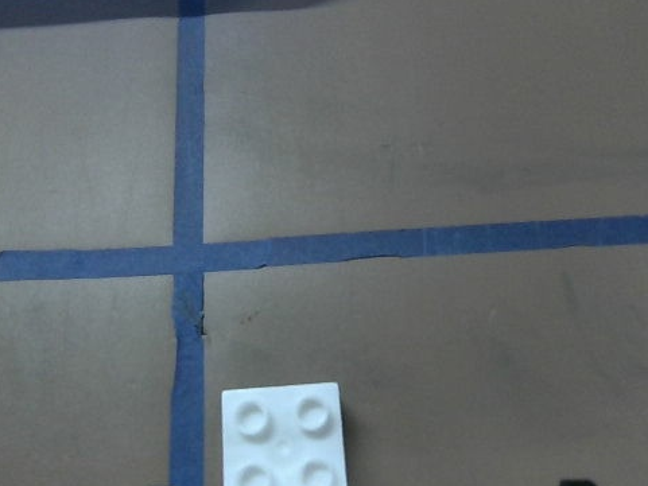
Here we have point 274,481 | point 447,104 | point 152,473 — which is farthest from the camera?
point 447,104

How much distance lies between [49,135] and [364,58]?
0.115 meters

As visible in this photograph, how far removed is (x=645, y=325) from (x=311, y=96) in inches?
5.23

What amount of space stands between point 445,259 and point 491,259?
15mm

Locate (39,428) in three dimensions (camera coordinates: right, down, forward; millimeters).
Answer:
(-84, 55, 182)

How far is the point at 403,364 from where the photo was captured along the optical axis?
0.188 m

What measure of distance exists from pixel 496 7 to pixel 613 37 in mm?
44

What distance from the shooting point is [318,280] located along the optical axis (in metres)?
0.199

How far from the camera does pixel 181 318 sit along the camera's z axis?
0.639ft

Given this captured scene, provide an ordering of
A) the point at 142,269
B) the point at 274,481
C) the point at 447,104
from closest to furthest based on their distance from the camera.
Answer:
the point at 274,481, the point at 142,269, the point at 447,104

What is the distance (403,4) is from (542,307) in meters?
0.125

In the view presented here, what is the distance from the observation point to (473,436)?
17.9 centimetres

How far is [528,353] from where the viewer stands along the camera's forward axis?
0.619ft

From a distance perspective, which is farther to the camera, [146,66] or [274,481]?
[146,66]

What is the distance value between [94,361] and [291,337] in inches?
2.39

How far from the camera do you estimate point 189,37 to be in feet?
0.776

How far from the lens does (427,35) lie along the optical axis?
0.770 ft

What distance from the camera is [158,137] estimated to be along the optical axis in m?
0.220

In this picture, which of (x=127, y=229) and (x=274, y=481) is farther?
(x=127, y=229)

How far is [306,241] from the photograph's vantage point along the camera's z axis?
204 millimetres

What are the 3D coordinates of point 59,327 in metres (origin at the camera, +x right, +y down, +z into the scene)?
(-0.083, 0.027, 0.194)

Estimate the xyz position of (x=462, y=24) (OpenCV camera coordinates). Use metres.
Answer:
(0.051, -0.080, 0.236)

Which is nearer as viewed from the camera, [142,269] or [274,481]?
[274,481]
